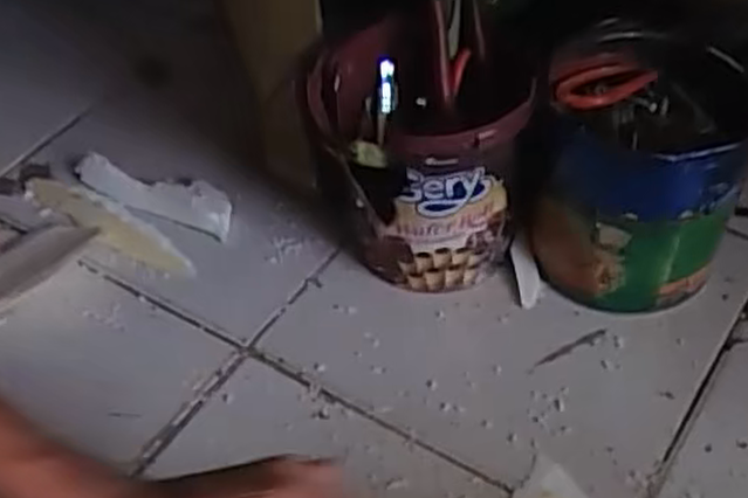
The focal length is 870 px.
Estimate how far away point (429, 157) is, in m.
0.57
